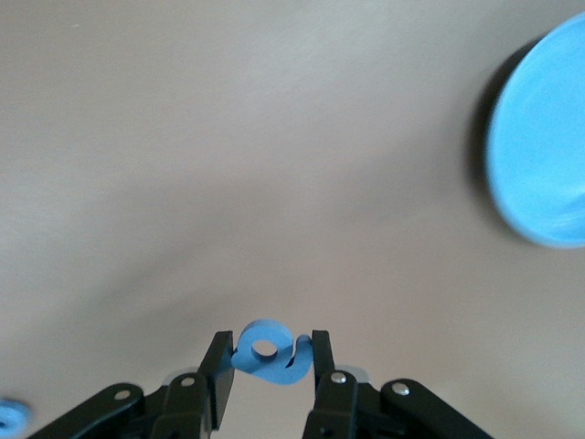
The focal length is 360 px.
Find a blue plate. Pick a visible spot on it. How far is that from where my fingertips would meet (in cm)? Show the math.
Where the fingertips would meet: at (271, 349), depth ≈ 16.4 cm
Blue plate: at (535, 155), depth ≈ 31.8 cm
Ahead = object depth − fingertip depth = 31.8 − 16.4 = 15.4 cm
Right of the fingertips ≈ 22.9 cm
Down from the fingertips ≈ -12.0 cm
Distance = √(ahead² + right² + down²) = √(15.4² + 22.9² + (-12.0)²) = 30.1 cm
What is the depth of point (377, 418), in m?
0.104
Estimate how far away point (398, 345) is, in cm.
35.1
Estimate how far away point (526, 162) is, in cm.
31.7
